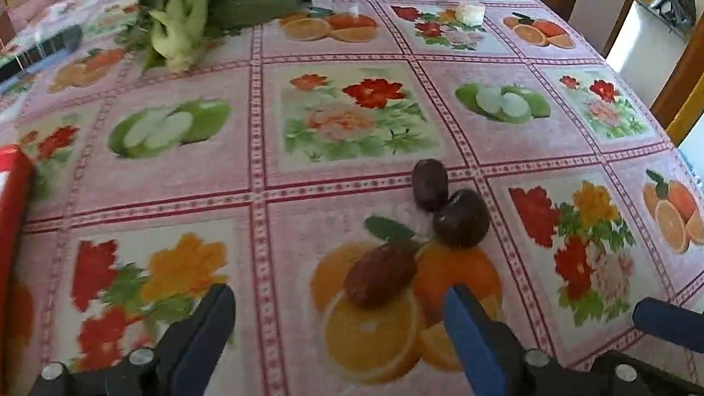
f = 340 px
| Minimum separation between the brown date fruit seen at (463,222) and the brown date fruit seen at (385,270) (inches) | 0.7 |
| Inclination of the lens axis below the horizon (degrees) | 55 |
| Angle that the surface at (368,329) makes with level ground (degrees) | 0 |
